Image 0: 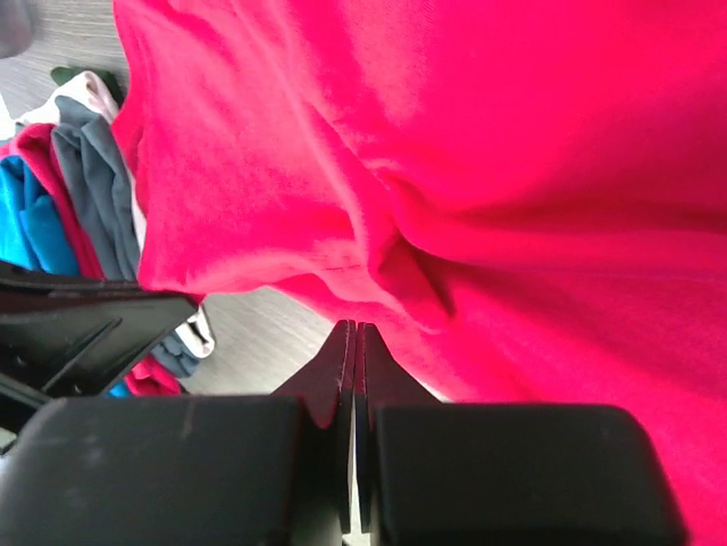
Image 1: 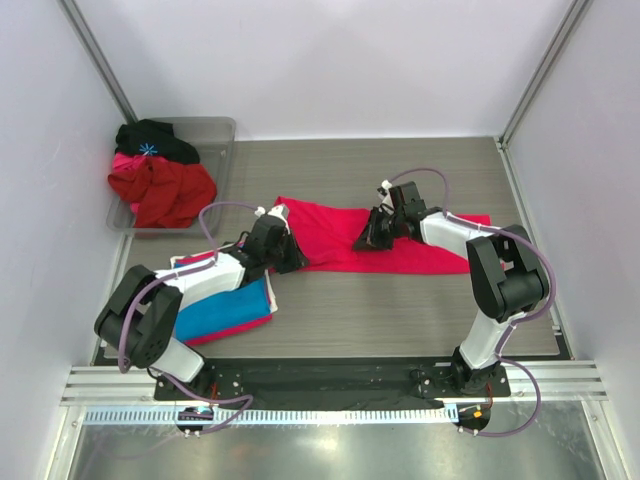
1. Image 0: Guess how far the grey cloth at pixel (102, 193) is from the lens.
0.301 m
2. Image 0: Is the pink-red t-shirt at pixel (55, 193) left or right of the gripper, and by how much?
left 0.202 m
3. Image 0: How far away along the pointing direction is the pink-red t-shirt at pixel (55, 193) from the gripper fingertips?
0.142 m
